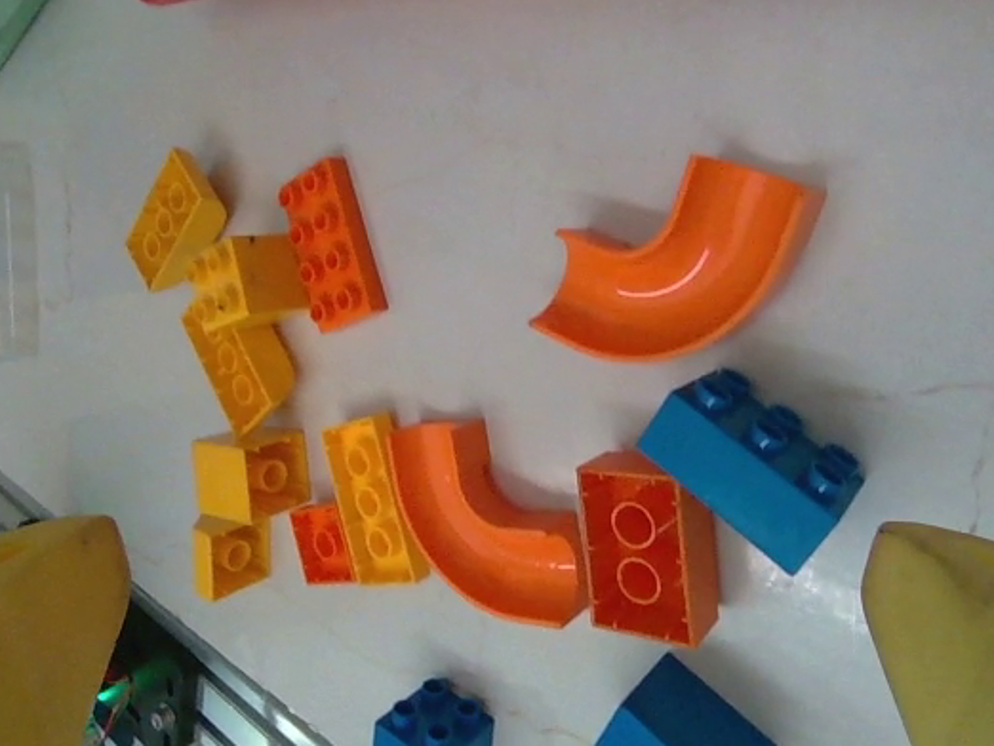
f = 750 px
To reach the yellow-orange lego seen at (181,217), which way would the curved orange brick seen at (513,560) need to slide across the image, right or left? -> left
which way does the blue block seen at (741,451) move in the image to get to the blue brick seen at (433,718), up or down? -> down
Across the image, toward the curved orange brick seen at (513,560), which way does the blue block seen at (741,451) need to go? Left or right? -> left
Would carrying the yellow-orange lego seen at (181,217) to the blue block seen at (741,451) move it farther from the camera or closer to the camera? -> closer
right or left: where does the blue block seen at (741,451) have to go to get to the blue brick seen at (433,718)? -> left
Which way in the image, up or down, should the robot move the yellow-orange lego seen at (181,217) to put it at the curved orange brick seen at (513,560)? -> down
